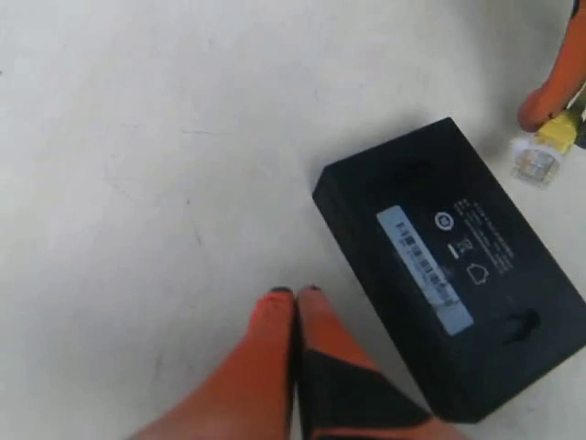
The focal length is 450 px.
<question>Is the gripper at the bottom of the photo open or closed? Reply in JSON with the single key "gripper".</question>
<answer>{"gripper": "closed"}</answer>
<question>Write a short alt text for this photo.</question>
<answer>A black box with a white barcode label lies on a pale surface beside an orange gripper.</answer>
<question>Estimate depth: the spot at pixel (302, 174). [m] Round it. Just the number.</question>
<answer>0.17</answer>
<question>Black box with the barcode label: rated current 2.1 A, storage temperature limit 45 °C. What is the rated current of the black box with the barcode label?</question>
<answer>Its rated current is 2.1 A.</answer>
<question>Let me know how far beyond the spot at pixel (273, 372) the box seen at (458, 275) sits along the viewing direction. [m] Round it. Just the number.</question>
<answer>0.06</answer>
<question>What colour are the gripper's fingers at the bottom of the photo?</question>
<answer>The gripper's fingers are orange-red.</answer>
